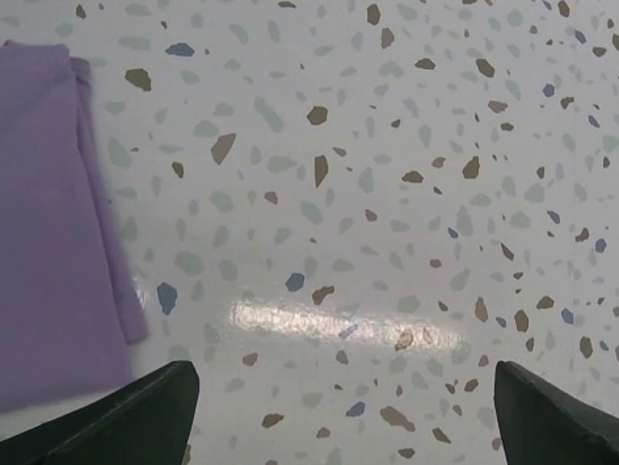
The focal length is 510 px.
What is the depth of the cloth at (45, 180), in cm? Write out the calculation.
Real span ≈ 21.6 cm
Edge pixels: (45, 46), (45, 401)
Apparent span = 401 − 46 = 355 px
Distance = focal length × real span / apparent span = 510 × 21.6 / 355 = 31.0 cm
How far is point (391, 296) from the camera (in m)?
0.401
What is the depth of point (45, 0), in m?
0.348
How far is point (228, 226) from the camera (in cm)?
36.6
